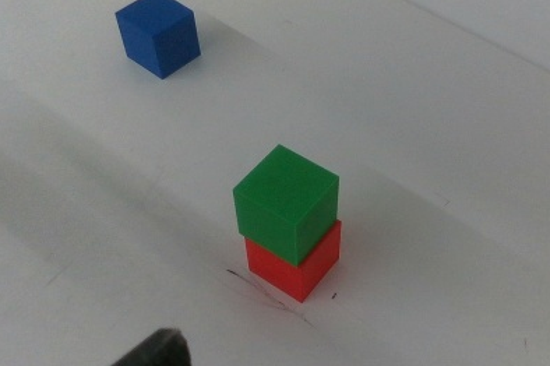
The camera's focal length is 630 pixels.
(1) If you rotated the image a full 360 degrees, which side of the small matte blue cube at [158, 24] would the green cube at [288, 190] be on, left or right?
Solution: right
(2) If y counts upward from the bottom of the image, does min(y of the green cube at [288, 190], y of the small matte blue cube at [158, 24]) equal the y of the green cube at [288, 190]?
Solution: yes
(3) Keeping the small matte blue cube at [158, 24] visible while masking the green cube at [288, 190], from which side of the image should a card slide in: left or right?
Solution: right
